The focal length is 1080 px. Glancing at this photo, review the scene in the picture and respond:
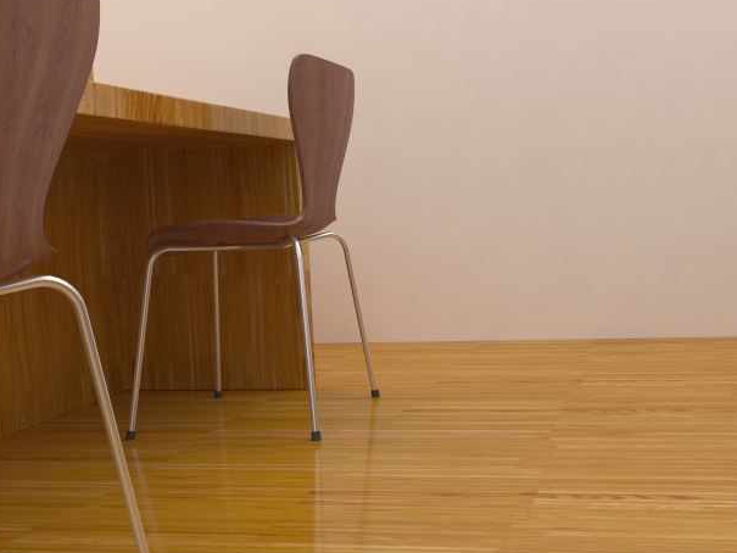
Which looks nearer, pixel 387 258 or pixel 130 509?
pixel 130 509

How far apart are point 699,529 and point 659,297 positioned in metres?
1.73

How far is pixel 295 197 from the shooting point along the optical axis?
2.42 m

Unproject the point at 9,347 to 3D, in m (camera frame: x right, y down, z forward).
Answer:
(-0.69, 0.14, 2.13)

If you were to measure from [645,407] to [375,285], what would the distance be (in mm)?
1261

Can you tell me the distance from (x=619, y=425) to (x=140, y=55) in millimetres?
2037

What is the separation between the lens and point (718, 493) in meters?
1.45

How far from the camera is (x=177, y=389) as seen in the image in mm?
2531

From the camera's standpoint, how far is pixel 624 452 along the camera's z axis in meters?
1.71

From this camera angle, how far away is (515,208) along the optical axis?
120 inches

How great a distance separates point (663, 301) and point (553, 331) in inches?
12.6

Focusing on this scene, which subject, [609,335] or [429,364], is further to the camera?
[609,335]

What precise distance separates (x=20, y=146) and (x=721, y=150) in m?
2.26

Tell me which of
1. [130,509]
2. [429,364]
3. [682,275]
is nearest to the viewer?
[130,509]

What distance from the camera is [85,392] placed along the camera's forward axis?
240cm

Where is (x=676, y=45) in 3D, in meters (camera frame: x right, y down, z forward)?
(0.84, -0.63, 2.90)

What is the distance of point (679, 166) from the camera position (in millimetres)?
2924

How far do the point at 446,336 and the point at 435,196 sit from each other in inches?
16.1

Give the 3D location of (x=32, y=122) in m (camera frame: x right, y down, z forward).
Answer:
(-0.32, -0.15, 1.06)

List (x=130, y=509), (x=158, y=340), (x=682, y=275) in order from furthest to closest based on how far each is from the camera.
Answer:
(x=682, y=275), (x=158, y=340), (x=130, y=509)

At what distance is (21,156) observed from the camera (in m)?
1.05

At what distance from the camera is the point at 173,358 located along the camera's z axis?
8.29 ft
